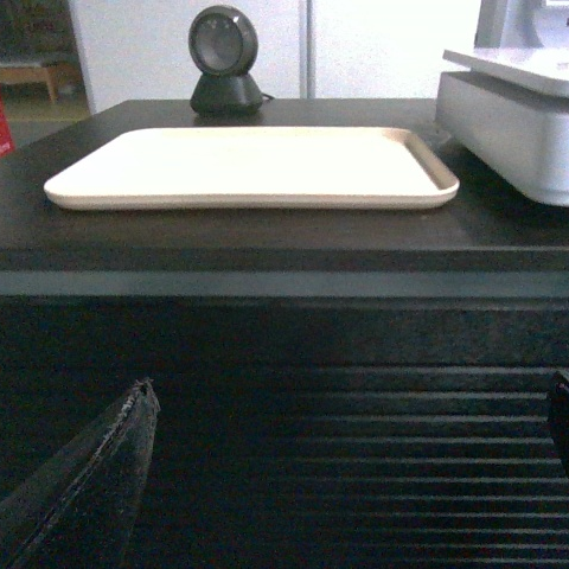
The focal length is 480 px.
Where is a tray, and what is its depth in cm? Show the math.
Pixel: (383, 177)
Edges: (66, 168), (446, 167)
Size in the image = √((446 − 66)² + (168 − 167)²) = 380 px
Physical size ≈ 31.2 cm
Distance from the camera = focal length × physical size ÷ size in the image = 480 × 31.2 ÷ 380 = 39.4 cm
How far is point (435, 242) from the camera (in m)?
0.294
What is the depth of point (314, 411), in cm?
34.1
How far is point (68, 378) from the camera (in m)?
0.334
